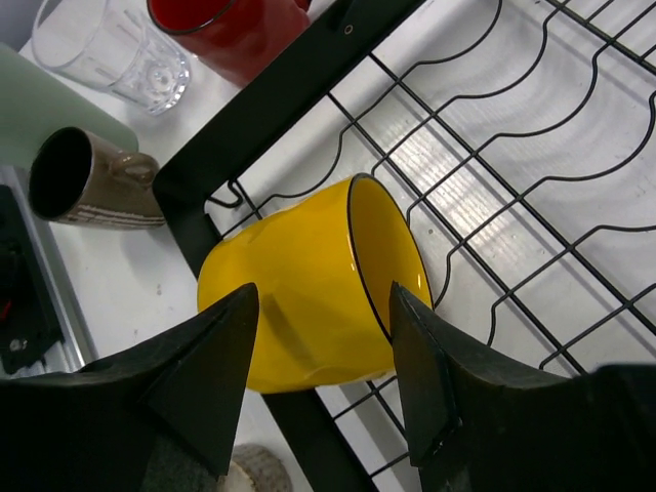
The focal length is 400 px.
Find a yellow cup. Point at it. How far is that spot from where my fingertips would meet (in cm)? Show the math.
Where the fingertips would meet: at (321, 293), depth: about 14.9 cm
Yellow cup: at (324, 260), depth: about 14.8 cm
Forward = object depth - fingertip depth = 14.8 - 14.9 = -0.1 cm
Right of the fingertips: about 0.1 cm
Down from the fingertips: about -1.2 cm
Straight-line distance = sqrt(forward^2 + right^2 + down^2) = sqrt((-0.1)^2 + 0.1^2 + (-1.2)^2) = 1.2 cm
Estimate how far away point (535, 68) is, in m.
0.244
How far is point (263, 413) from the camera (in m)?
0.275
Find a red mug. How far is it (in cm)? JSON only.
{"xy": [238, 36], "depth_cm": 25.7}
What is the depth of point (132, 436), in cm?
6.0
